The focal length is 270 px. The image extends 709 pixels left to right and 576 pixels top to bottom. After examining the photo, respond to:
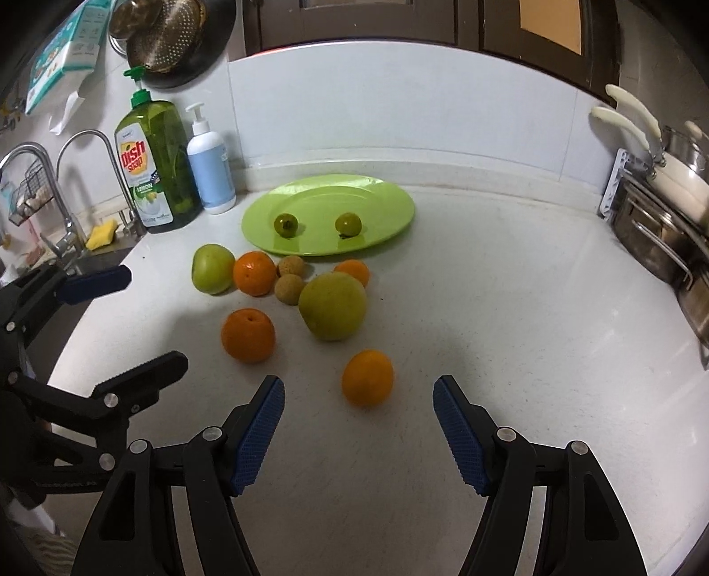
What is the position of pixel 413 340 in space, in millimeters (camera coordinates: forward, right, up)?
(209, 46, -41)

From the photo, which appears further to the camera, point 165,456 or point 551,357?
point 551,357

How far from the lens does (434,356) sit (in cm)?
19.7

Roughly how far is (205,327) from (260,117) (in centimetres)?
35.0

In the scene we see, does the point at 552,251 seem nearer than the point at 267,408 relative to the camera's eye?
No

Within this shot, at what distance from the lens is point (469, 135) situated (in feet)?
1.23

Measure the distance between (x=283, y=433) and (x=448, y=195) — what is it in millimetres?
400

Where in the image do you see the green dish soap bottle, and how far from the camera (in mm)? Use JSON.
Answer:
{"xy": [152, 165], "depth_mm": 295}

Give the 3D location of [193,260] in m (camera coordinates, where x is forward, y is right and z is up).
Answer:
(0.235, -0.157, 0.029)

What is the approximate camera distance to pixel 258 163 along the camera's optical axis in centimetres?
42.8

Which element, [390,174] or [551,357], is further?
[390,174]

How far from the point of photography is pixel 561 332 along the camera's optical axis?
20.4 centimetres

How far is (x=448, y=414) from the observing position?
3.69 inches

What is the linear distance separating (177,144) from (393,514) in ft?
1.64

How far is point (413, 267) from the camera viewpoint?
27.5 centimetres

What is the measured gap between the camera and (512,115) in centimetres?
33.3

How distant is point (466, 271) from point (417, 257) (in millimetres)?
54

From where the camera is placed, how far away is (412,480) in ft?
0.43
